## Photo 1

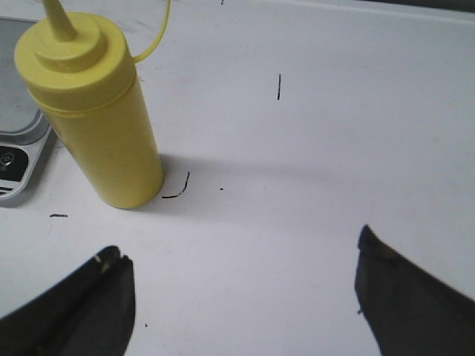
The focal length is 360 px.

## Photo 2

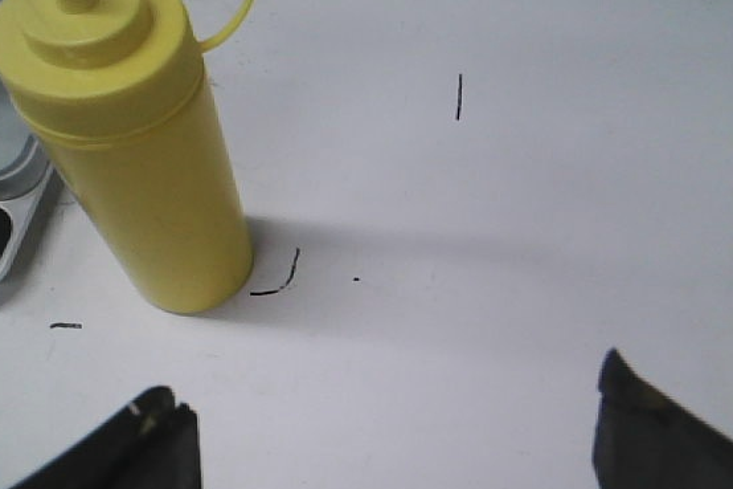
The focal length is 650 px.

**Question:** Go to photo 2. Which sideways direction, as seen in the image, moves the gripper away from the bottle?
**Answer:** right

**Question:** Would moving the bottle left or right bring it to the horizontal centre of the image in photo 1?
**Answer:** right

